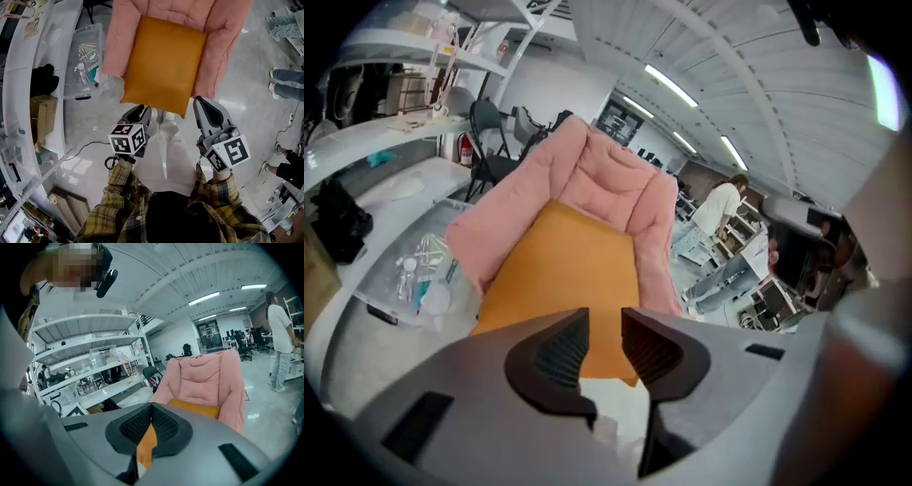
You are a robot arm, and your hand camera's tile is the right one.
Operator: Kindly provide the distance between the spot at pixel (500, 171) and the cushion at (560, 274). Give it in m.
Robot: 0.887 m
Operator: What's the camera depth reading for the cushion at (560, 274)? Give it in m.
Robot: 0.317 m
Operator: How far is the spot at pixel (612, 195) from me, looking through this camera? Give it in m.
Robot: 0.678 m
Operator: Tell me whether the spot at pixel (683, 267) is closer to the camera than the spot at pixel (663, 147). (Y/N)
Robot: Y
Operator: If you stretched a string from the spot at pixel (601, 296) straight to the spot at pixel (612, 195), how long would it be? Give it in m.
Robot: 0.494 m
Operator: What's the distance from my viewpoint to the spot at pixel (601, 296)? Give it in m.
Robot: 0.336 m
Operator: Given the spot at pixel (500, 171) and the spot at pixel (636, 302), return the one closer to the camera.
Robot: the spot at pixel (636, 302)
